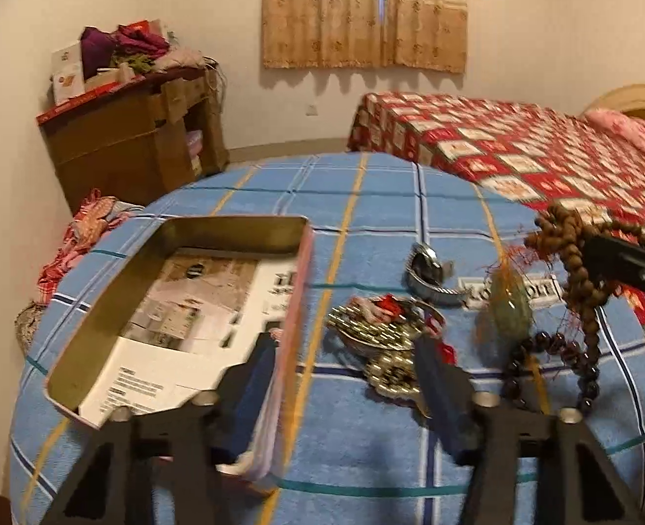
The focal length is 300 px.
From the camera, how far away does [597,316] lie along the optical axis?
0.336ft

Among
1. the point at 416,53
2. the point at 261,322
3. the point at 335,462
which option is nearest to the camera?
the point at 335,462

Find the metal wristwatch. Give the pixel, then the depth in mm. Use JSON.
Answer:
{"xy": [431, 274], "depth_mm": 220}

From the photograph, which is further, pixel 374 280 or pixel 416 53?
pixel 416 53

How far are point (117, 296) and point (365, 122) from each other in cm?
126.9

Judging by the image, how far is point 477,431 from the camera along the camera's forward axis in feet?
0.202

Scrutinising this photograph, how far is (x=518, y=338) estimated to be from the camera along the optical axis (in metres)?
0.161

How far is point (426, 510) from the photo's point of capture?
104 mm

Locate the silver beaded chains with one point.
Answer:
[379,331]

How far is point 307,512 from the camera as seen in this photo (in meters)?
0.111

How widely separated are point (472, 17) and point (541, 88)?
90.8 centimetres

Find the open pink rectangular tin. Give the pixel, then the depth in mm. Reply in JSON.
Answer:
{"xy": [183, 237], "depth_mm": 270}

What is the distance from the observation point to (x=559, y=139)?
70.4 cm

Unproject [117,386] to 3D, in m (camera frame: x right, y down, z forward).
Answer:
(-0.147, 0.087, 0.165)

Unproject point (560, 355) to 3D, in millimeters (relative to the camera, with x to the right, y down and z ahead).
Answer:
(170, 68, 160)

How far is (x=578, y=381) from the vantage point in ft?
0.456

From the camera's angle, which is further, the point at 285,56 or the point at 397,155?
the point at 285,56

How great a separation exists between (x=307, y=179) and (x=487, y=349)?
0.301 metres

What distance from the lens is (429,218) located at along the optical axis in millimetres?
303

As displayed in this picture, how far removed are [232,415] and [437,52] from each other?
93.57 inches
